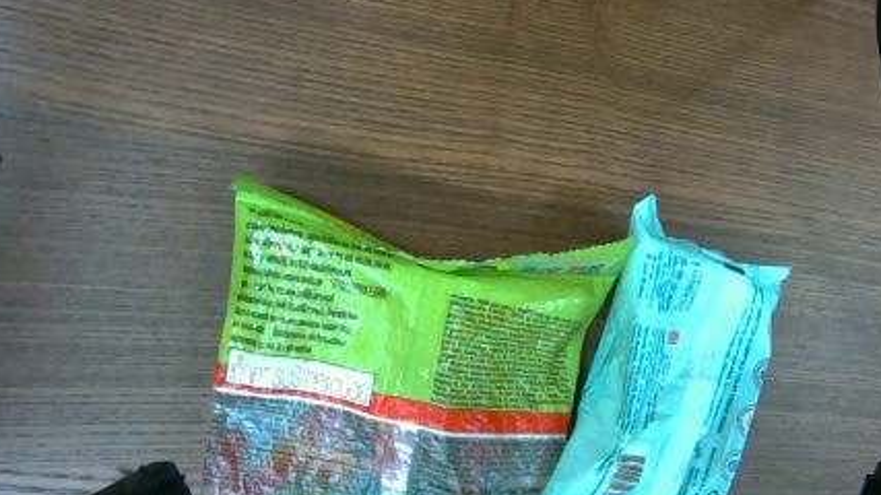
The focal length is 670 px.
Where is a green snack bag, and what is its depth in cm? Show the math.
Position in the image: (397, 361)
Endpoints: (215, 405), (558, 454)
Size in the image = √((558 - 215)² + (454 - 405)²) = 346 px
Real size ≈ 12.2 cm
Depth = focal length × real size / size in the image = 670 × 12.2 / 346 = 23.6 cm
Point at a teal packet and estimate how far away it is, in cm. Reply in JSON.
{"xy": [673, 390], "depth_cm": 25.0}
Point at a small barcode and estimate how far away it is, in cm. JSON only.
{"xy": [632, 465], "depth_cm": 24.6}
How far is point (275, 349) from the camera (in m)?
0.23
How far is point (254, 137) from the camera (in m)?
0.24
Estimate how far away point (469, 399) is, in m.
0.24
